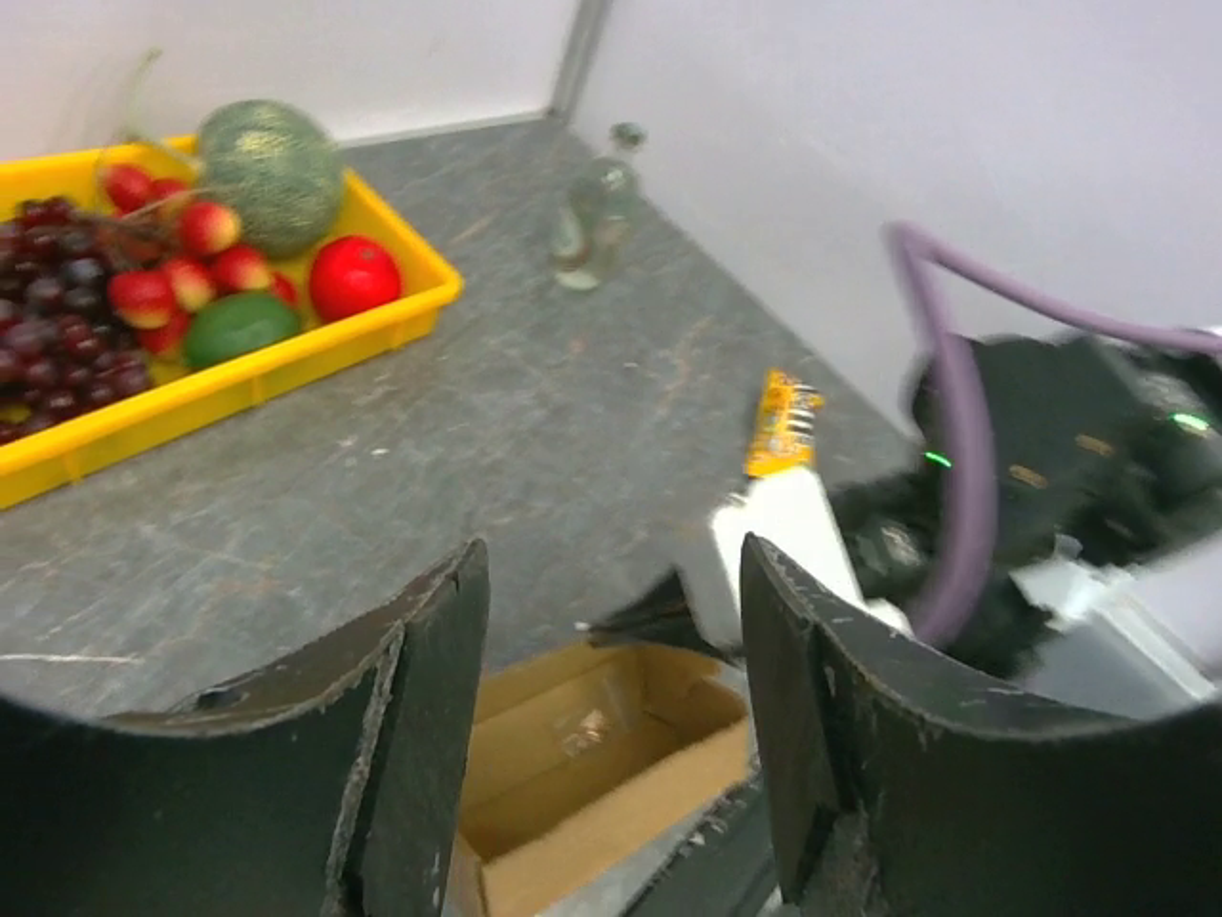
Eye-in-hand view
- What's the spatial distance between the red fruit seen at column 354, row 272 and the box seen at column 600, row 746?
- 39.7 cm.
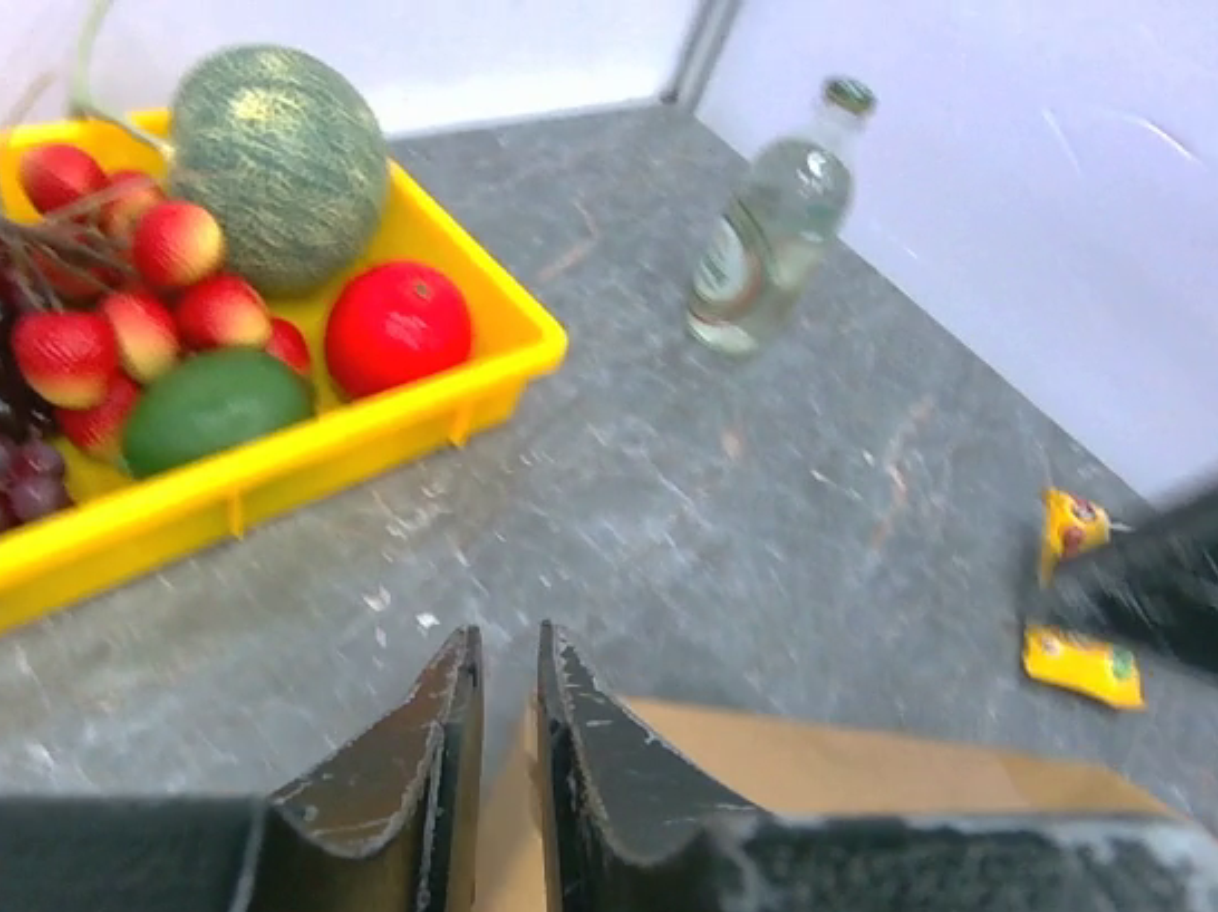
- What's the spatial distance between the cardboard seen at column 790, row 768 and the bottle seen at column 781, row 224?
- 33.2 cm.
